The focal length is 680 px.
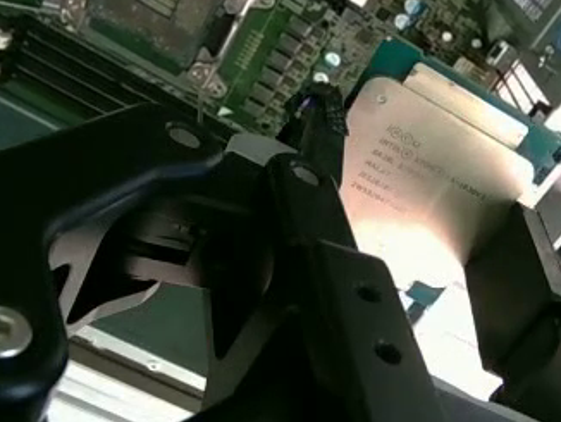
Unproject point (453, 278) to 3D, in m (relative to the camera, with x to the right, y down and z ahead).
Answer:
(0.042, 0.016, 0.161)

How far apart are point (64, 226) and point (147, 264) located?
24 millimetres

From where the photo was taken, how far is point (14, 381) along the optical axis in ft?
0.216

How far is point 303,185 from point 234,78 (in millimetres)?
276

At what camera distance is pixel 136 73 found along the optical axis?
15.07 inches

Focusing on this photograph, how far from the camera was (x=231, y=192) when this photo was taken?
115 millimetres

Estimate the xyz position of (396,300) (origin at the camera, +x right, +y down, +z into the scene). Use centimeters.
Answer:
(1.5, 1.2, 8.9)

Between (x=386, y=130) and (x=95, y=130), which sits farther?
(x=386, y=130)

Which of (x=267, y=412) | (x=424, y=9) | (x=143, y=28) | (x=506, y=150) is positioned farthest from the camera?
(x=143, y=28)

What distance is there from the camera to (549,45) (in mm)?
242

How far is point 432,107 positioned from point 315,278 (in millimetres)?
69

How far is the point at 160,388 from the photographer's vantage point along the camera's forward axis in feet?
0.934

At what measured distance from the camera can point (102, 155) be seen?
9.9 cm

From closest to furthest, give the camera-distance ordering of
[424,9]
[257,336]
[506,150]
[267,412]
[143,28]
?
[267,412] → [257,336] → [506,150] → [424,9] → [143,28]

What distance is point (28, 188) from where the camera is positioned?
0.291ft

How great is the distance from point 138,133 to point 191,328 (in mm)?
226

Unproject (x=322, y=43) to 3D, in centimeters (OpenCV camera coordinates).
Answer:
(2.3, -8.8, 36.2)

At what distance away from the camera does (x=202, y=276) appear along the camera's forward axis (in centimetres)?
11.3

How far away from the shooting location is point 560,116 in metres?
0.213

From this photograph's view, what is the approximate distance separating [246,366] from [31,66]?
330 millimetres

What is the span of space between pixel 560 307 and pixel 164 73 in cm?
29.5

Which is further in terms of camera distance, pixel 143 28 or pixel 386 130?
pixel 143 28

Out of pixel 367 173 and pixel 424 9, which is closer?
pixel 367 173
